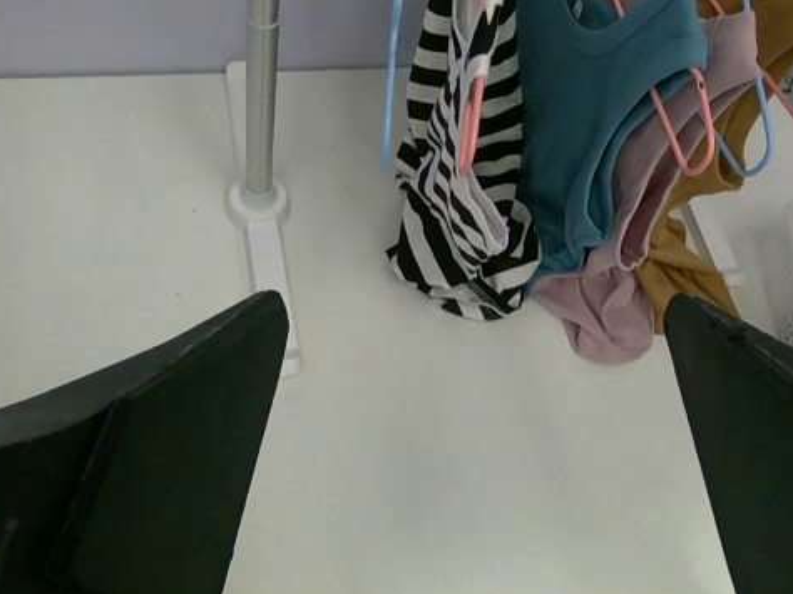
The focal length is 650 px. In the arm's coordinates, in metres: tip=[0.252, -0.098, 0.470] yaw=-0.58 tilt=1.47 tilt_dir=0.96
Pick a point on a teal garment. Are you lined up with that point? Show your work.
Teal garment: at (593, 62)
Spot straight below the gripper: (338, 559)
Gap right in the image ≈ 0.136 m
Gap up in the image ≈ 0.322 m
Image right, in the arm's axes = (cos(yaw), sin(yaw)) = (cos(-0.58), sin(-0.58)) = (0.836, -0.548)
Image up, in the arm's axes = (-sin(yaw), cos(yaw)) = (0.548, 0.836)
Move = gap right × image right + gap up × image up = 0.136 × (0.836, -0.548) + 0.322 × (0.548, 0.836) = (0.290, 0.195) m
New position = tip + move = (0.252, -0.098) + (0.290, 0.195) = (0.542, 0.097) m
Distance to move = √(0.290² + 0.195²) = 0.349 m
Lined up (within 0.02 m)? 0.349 ≥ 0.02, so no
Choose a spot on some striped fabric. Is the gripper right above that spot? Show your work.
Striped fabric: at (465, 250)
Spot straight below the gripper: (338, 559)
Gap right in the image ≈ 0.070 m
Gap up in the image ≈ 0.225 m
Image right, in the arm's axes = (cos(yaw), sin(yaw)) = (cos(-0.58), sin(-0.58)) = (0.836, -0.548)
Image up, in the arm's axes = (-sin(yaw), cos(yaw)) = (0.548, 0.836)
Move = gap right × image right + gap up × image up = 0.070 × (0.836, -0.548) + 0.225 × (0.548, 0.836) = (0.182, 0.150) m
New position = tip + move = (0.252, -0.098) + (0.182, 0.150) = (0.434, 0.052) m
Distance to move = √(0.182² + 0.150²) = 0.236 m
Lined up (within 0.02 m)? 0.236 ≥ 0.02, so no
